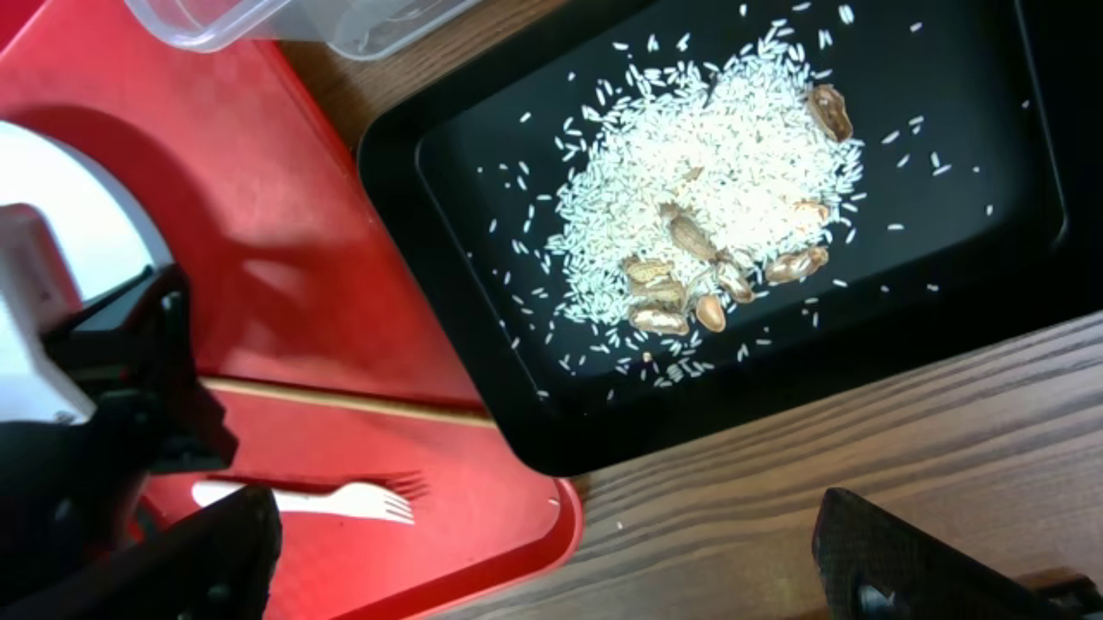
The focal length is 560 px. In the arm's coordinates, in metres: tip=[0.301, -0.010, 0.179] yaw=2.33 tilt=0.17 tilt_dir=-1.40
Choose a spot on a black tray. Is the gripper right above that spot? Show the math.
Black tray: at (955, 74)
Where the gripper would land: (604, 256)
Gap right in the picture ≈ 0.137 m
Gap up in the picture ≈ 0.081 m
Picture right, in the arm's axes = (cos(yaw), sin(yaw)) = (cos(2.33), sin(2.33)) = (-0.688, 0.725)
Picture up, in the arm's axes = (-sin(yaw), cos(yaw)) = (-0.725, -0.688)
Move = gap right × picture right + gap up × picture up = 0.137 × (-0.688, 0.725) + 0.081 × (-0.725, -0.688) = (-0.153, 0.044) m
New position = tip + move = (0.301, -0.010) + (-0.153, 0.044) = (0.148, 0.034) m
Distance to move = √((-0.153)² + 0.044²) = 0.159 m
Lined up (within 0.02 m)? 0.159 ≥ 0.02, so no
